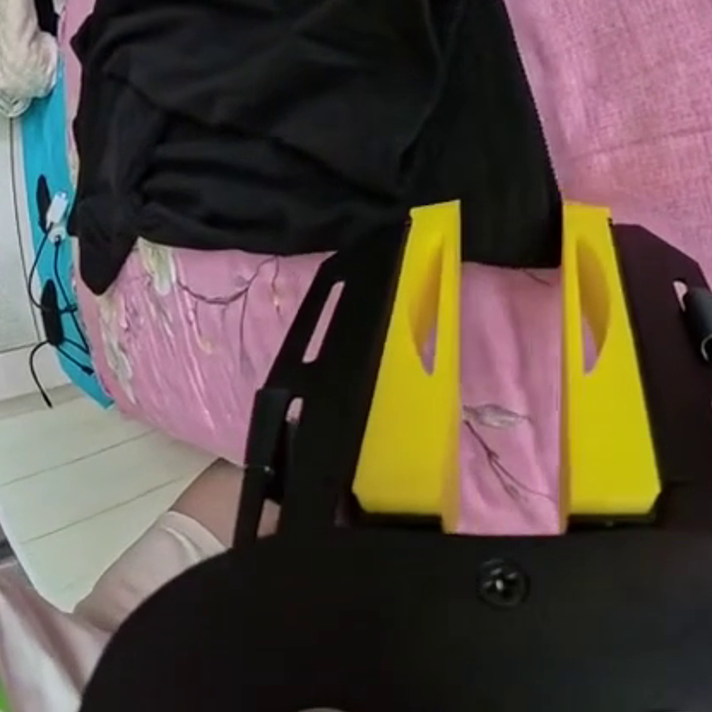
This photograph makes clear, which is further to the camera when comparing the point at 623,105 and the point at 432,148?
the point at 432,148

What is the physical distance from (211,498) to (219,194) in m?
0.39

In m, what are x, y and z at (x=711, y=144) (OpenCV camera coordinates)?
(0.097, -0.055, 0.098)

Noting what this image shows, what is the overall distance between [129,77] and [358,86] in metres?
0.28

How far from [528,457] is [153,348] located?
1.373 ft

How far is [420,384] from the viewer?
0.262 ft

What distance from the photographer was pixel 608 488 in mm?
61

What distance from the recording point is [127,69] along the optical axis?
1.160ft

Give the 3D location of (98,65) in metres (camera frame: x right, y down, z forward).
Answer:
(-0.290, -0.266, 0.417)

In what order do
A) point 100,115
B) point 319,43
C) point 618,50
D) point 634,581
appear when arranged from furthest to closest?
point 100,115, point 319,43, point 618,50, point 634,581

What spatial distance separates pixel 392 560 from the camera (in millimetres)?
58

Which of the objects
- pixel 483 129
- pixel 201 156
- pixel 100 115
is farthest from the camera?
pixel 100 115

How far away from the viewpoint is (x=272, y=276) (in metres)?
0.28

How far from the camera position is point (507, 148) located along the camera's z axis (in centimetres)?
14.2

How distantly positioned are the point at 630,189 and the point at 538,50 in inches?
2.26

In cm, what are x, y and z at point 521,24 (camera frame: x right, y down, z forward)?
(5.1, -11.0, 12.7)

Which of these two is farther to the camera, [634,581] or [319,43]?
[319,43]

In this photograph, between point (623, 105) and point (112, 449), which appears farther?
point (112, 449)

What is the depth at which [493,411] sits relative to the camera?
19.8 centimetres

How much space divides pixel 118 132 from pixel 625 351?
446mm

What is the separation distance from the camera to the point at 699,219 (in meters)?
0.11

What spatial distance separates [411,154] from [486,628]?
16.1cm

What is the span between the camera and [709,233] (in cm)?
10.9
